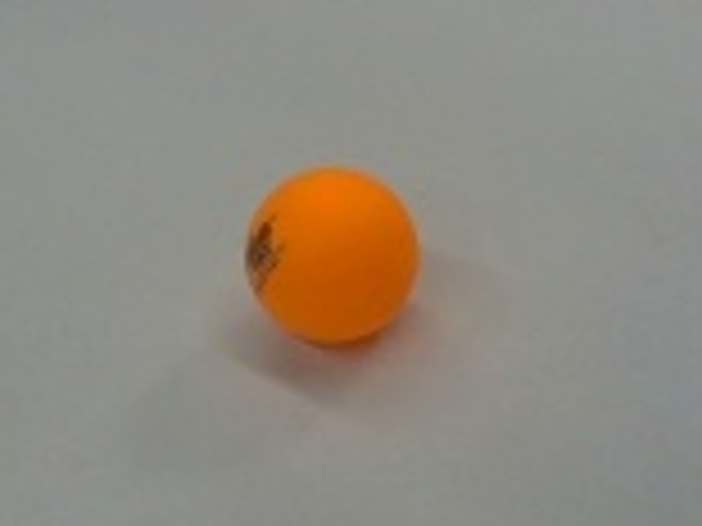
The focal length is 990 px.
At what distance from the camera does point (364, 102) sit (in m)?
0.330

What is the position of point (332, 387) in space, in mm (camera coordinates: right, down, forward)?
(-4, 29, 225)

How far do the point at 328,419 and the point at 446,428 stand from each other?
1.03 inches

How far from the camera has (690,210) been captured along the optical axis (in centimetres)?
26.6

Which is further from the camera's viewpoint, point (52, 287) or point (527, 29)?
point (527, 29)

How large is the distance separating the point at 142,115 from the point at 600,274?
16.6 cm

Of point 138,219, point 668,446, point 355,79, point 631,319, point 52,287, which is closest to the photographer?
point 668,446

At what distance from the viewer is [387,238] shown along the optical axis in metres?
0.218

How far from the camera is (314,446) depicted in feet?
0.693

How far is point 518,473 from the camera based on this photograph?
0.200 m

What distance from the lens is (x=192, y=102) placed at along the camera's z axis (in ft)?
1.115

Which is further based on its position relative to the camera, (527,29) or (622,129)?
(527,29)

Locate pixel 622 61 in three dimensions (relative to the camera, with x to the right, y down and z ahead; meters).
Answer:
(0.093, -0.068, 0.338)

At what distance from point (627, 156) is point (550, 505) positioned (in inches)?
5.22

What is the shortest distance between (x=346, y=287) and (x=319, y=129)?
0.115 m

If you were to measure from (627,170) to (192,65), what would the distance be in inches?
6.38

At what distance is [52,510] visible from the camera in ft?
0.667

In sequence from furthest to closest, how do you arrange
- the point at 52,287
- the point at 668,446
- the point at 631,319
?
1. the point at 52,287
2. the point at 631,319
3. the point at 668,446

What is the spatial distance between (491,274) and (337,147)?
0.255 ft

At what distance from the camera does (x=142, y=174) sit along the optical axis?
30.5 centimetres

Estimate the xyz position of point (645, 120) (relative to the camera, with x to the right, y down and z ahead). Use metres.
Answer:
(0.091, -0.044, 0.305)

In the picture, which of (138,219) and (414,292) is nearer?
(414,292)

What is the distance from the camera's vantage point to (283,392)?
225 mm
